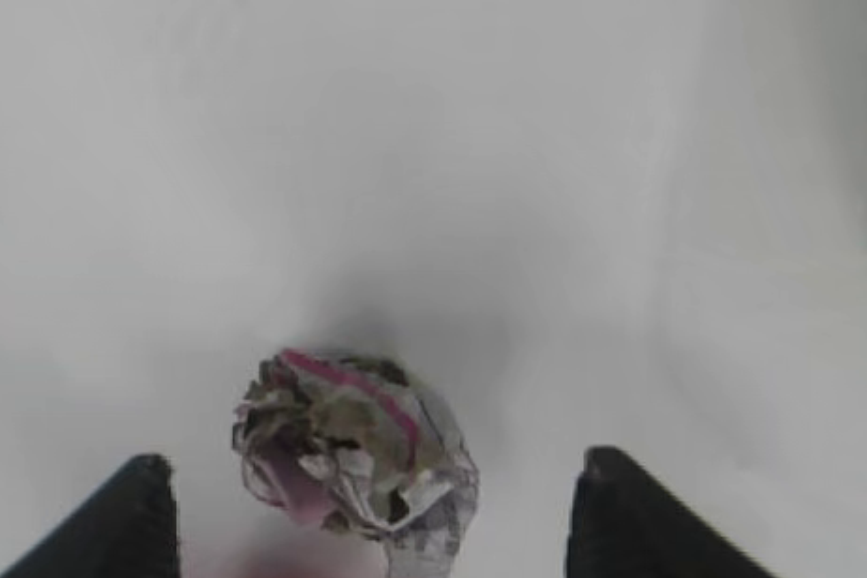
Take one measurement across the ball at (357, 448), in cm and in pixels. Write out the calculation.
True span ≈ 4.9 cm
Edge pixels: (250, 384), (472, 517)
Span in pixels = √((472 - 250)² + (517 - 384)²) = 259 px
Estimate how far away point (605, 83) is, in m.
0.175
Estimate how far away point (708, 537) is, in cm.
9.4
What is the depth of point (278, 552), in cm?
18.4
